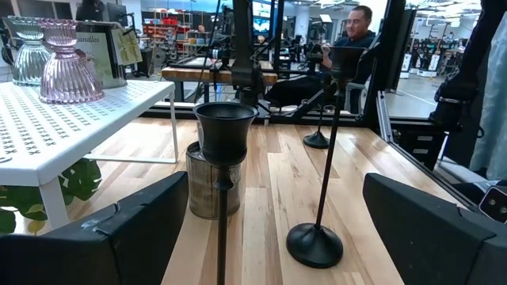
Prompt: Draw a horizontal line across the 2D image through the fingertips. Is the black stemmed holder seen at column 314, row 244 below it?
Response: Yep.

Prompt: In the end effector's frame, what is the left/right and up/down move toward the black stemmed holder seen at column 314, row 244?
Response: About 5.8 cm to the right and 15.8 cm down.

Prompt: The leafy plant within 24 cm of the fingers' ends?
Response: Nope

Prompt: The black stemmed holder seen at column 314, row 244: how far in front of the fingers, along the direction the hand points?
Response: Roughly 14.7 cm ahead of the tips.

